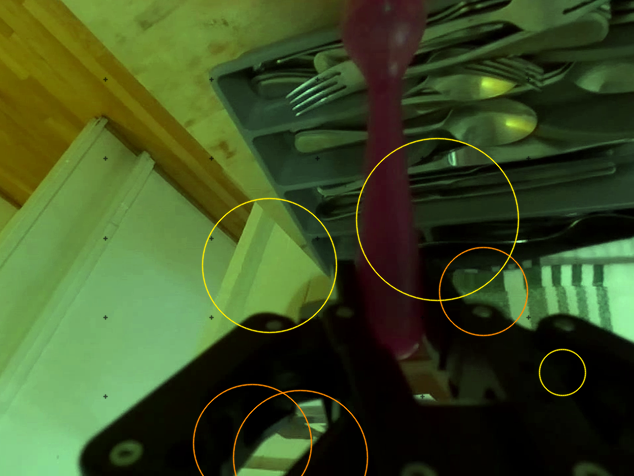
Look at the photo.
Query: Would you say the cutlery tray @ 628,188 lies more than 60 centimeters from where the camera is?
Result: No.
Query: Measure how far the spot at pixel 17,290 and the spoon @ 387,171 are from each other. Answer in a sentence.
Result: The straight-line distance between the spot at pixel 17,290 and the spoon @ 387,171 is 146.6 centimeters.
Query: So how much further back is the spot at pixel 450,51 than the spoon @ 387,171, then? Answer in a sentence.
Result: The front-to-back separation from the spoon @ 387,171 back to the spot at pixel 450,51 is 14.9 centimeters.
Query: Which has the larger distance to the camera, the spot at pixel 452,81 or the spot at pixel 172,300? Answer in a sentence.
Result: Measured from the camera, the farther of the spot at pixel 452,81 and the spot at pixel 172,300 is the spot at pixel 172,300.
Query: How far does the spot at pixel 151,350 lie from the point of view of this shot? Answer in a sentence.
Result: The camera is separated from the spot at pixel 151,350 by 161.9 centimeters.
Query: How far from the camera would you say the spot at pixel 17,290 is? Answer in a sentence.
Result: Measured from the camera, the spot at pixel 17,290 is 133.1 centimeters away.
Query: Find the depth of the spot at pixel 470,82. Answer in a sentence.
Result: Measured from the camera, the spot at pixel 470,82 is 33.4 centimeters away.
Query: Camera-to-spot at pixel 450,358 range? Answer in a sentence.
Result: The camera sees the spot at pixel 450,358 at a depth of 13.4 centimeters.
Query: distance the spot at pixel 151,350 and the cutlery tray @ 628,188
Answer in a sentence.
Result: The cutlery tray @ 628,188 lies at a distance from the spot at pixel 151,350 of about 154.3 centimeters.
